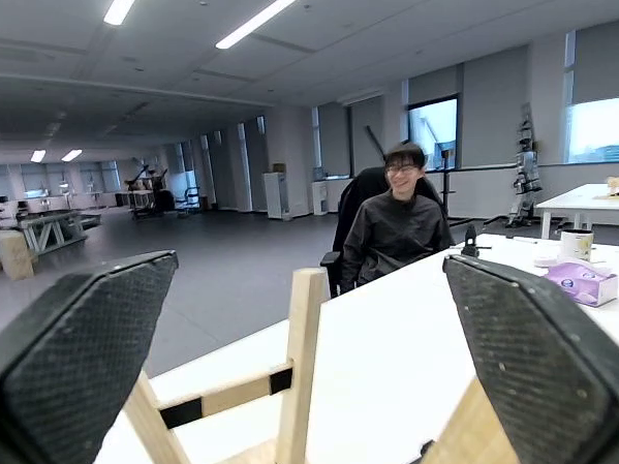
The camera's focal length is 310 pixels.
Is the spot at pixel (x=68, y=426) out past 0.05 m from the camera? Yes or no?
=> yes
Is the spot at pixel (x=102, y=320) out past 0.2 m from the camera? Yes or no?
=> no
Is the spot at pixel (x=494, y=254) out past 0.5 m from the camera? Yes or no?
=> yes
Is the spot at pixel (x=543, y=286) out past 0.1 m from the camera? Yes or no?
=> no
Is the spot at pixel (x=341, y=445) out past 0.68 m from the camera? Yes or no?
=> no
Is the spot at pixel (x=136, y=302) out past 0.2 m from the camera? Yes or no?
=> no
